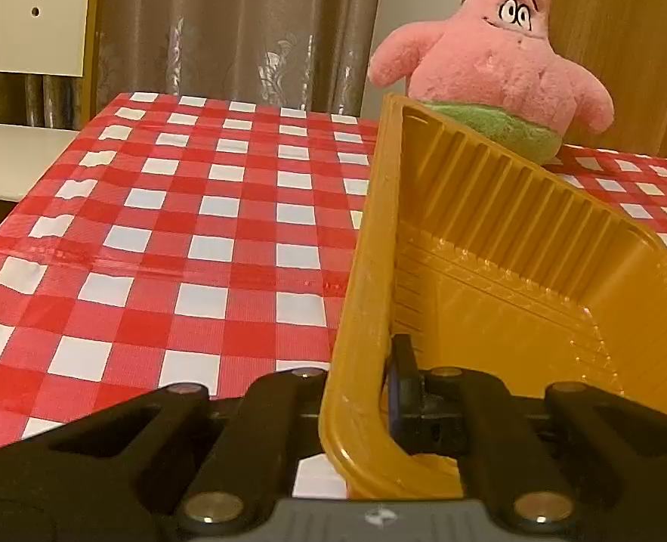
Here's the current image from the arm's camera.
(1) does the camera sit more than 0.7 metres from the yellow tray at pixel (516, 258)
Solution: no
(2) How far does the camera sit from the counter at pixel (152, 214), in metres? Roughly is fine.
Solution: ~0.37 metres
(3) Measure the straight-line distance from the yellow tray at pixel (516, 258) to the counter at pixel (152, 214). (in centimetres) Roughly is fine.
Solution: ~24 centimetres
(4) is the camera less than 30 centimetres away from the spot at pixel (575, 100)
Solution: no
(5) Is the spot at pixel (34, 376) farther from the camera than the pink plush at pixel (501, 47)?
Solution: no
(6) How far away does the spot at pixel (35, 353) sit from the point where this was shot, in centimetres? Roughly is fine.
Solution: ~25 centimetres
